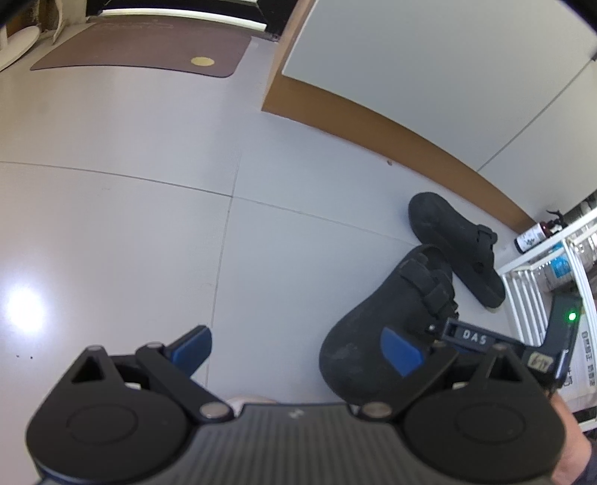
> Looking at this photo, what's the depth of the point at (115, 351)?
Approx. 21.9 cm
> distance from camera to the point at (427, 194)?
Approx. 44.0 cm
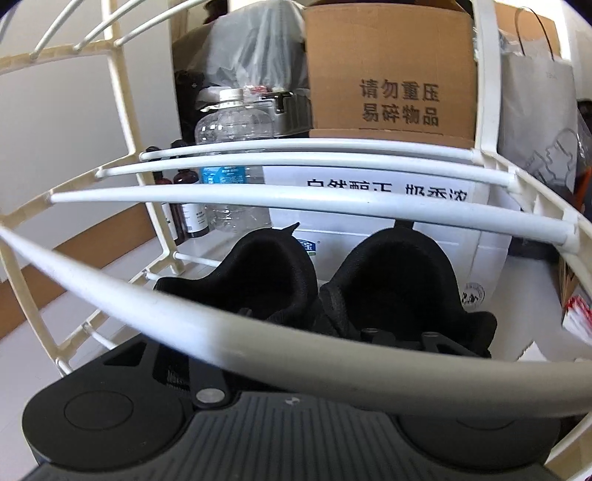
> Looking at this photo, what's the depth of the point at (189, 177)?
Approx. 50.7 cm
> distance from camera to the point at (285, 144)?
Approx. 24.3 cm
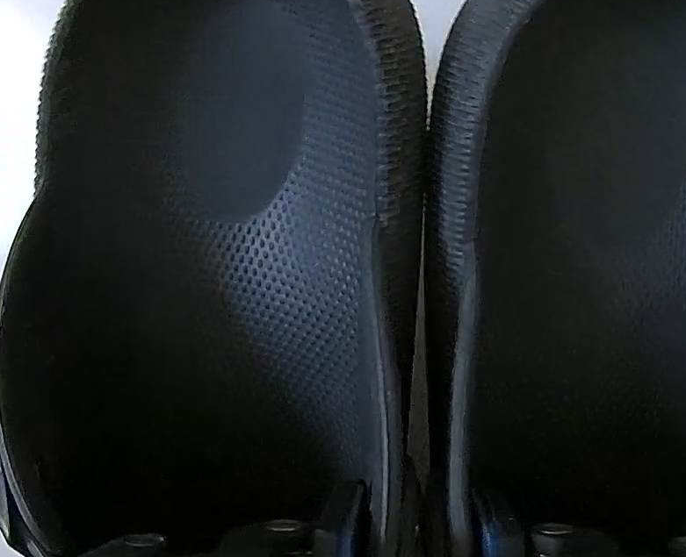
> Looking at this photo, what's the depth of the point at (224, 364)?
Approx. 15.3 cm
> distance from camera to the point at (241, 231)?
Approx. 15.0 cm
